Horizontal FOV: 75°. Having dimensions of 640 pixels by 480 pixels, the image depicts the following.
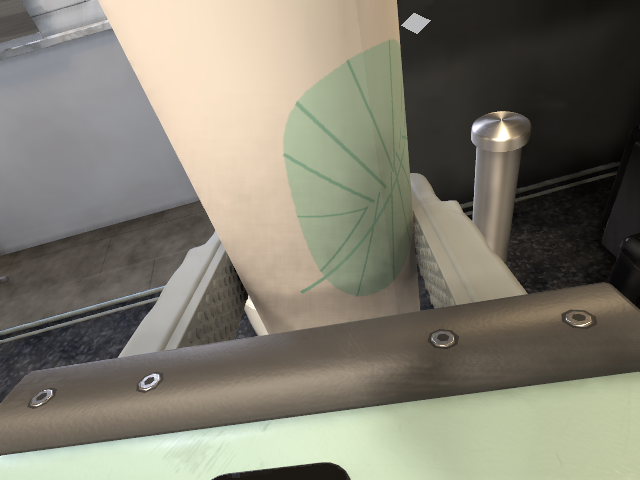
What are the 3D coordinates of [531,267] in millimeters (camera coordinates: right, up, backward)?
(279, -36, -552)

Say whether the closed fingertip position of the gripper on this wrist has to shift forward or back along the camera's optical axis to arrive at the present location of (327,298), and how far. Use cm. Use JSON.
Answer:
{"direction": "back", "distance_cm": 6.3}

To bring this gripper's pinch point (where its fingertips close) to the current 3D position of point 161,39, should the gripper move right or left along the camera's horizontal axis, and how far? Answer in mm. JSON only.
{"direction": "left", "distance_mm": 32}

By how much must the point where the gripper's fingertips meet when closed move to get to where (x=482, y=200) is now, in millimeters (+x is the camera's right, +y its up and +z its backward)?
(92, 12, -59)

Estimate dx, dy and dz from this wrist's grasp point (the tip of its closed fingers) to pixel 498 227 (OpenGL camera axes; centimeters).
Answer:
(10.5, -0.3, -6.7)

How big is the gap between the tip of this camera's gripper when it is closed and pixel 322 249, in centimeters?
7.7

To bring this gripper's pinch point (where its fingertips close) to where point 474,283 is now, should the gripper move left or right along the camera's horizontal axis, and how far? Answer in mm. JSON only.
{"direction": "right", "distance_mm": 32}

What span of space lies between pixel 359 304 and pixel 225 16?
8.6cm

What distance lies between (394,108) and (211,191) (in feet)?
0.162

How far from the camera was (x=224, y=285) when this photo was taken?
138 mm

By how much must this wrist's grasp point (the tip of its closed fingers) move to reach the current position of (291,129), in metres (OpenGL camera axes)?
(-0.009, 0.012, 0.100)

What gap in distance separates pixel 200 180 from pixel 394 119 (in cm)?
5.0

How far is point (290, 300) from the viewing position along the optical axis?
0.409ft

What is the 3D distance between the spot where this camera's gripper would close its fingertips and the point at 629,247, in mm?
331

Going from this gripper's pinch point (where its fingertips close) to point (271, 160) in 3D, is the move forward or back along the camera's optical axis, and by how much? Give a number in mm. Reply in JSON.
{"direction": "back", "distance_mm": 95}

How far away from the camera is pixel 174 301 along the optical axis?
0.119 metres

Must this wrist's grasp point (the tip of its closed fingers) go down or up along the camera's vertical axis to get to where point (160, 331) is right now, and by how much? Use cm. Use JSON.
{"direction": "down", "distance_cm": 3.4}

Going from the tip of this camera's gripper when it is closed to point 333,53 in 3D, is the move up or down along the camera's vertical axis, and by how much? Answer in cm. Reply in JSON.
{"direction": "up", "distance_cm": 2.5}

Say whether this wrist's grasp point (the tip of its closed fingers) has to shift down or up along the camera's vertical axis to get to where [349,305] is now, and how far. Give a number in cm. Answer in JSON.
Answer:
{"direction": "down", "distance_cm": 3.0}

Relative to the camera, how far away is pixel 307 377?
0.066 meters
